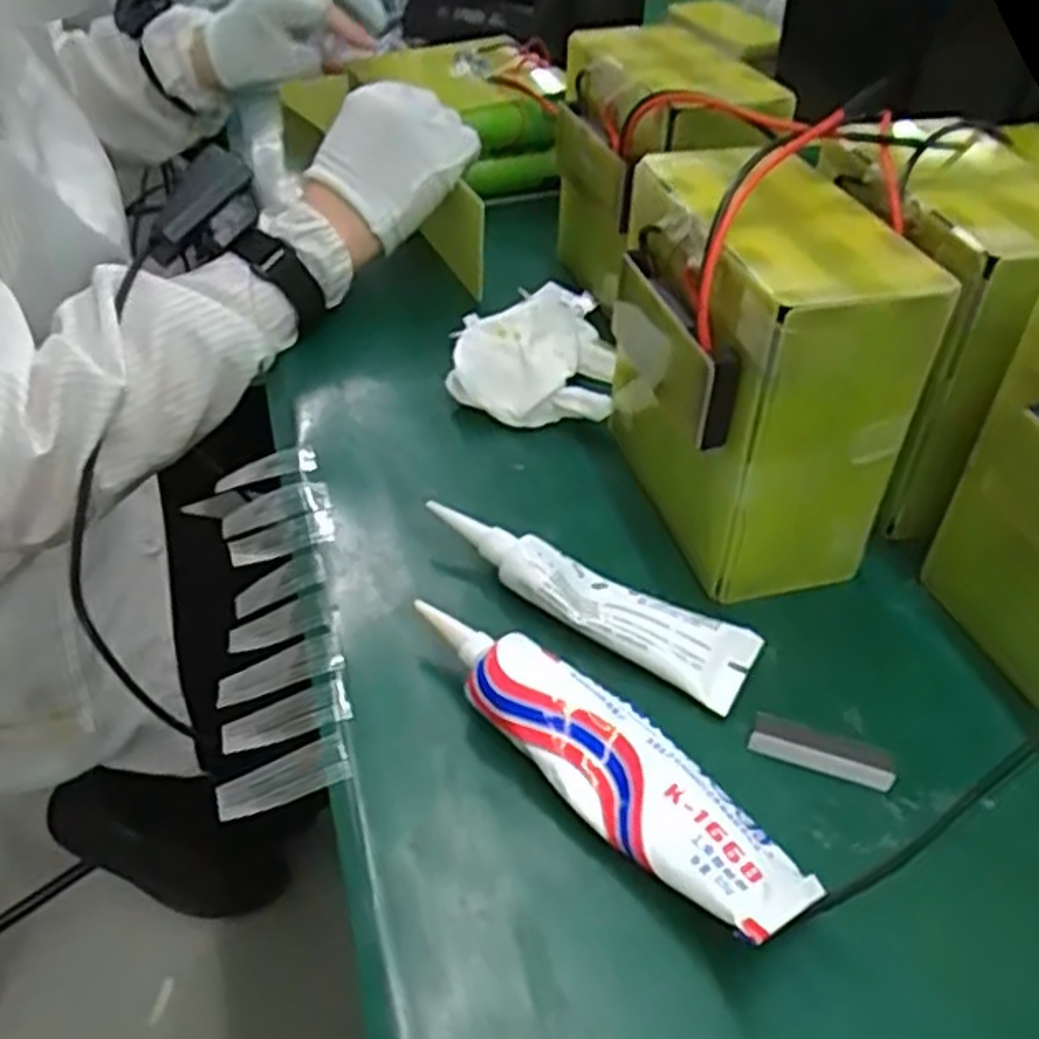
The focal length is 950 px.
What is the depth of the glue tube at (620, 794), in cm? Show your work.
Opposite edges: (418, 600), (775, 934)
True span ~ 17.5 cm
Apparent span = sqrt((775 - 418)**2 + (934 - 600)**2) = 489 px
Distance = focal length * true span / apparent span = 950 * 17.5 / 489 = 34.0 cm
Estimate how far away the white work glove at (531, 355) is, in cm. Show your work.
Opposite edges: (451, 355), (616, 356)
True span ~ 9.5 cm
Apparent span = sqrt((616 - 451)**2 + (356 - 355)**2) = 165 px
Distance = focal length * true span / apparent span = 950 * 9.5 / 165 = 54.7 cm
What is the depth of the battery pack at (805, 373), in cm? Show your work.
Opposite edges: (744, 147), (744, 601)
True span ~ 20.2 cm
Apparent span = 601 - 147 = 454 px
Distance = focal length * true span / apparent span = 950 * 20.2 / 454 = 42.3 cm
